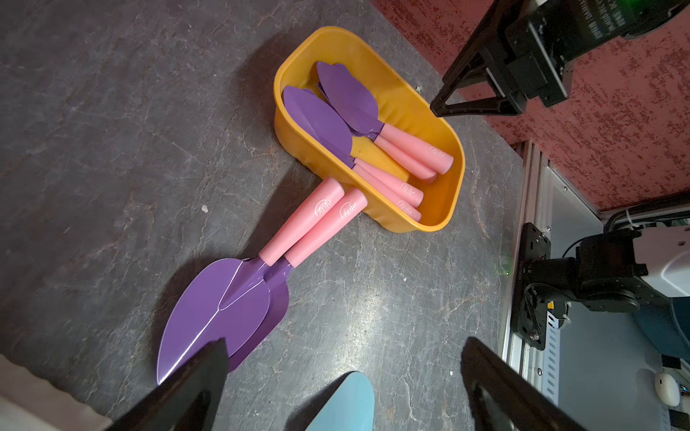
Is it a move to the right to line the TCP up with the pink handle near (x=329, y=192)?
No.

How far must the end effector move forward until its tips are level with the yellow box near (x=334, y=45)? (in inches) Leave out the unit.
11.7

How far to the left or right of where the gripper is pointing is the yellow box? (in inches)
0.4 left

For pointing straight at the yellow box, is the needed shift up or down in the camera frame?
up

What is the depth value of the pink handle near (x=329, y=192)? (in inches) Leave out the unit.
9.5

